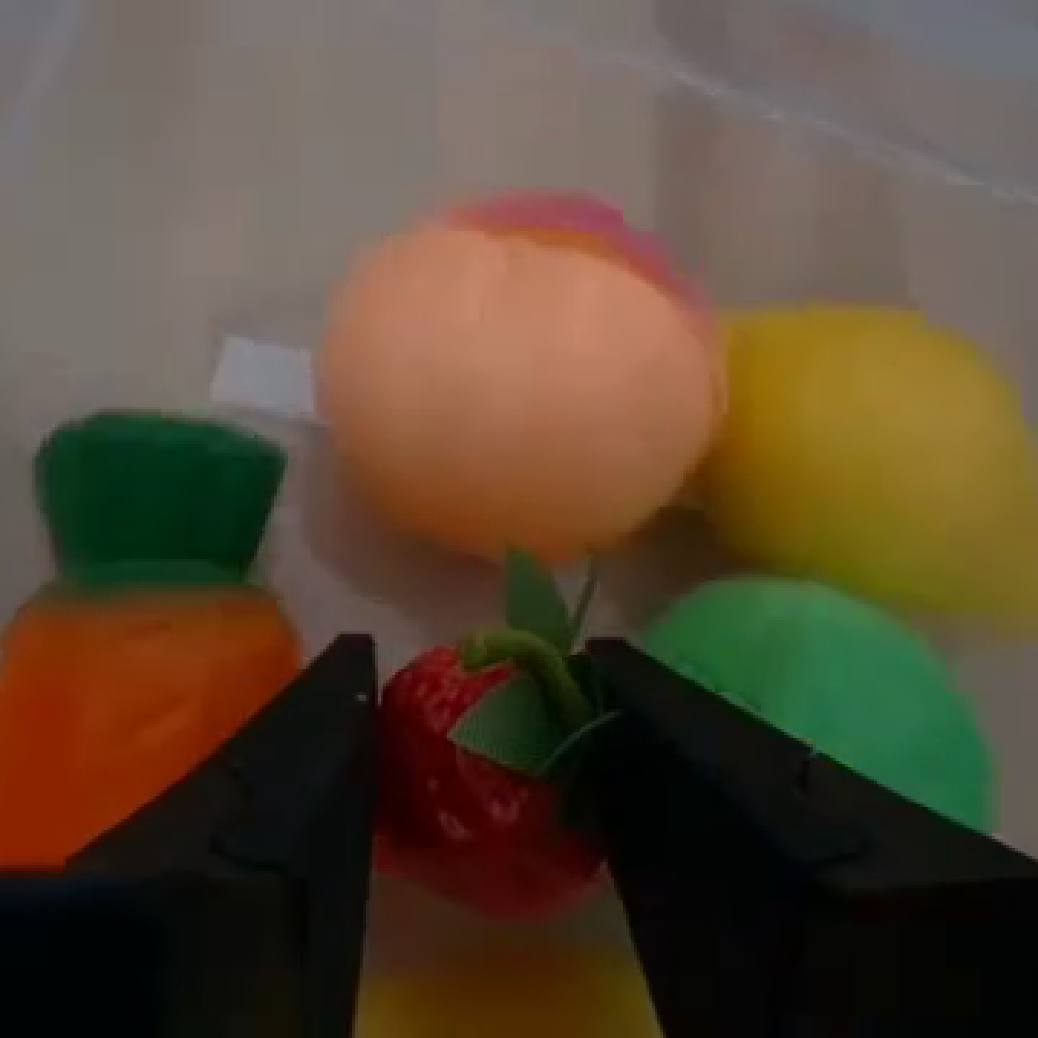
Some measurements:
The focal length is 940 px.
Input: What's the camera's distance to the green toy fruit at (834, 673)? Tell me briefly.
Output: 11.2 centimeters, roughly.
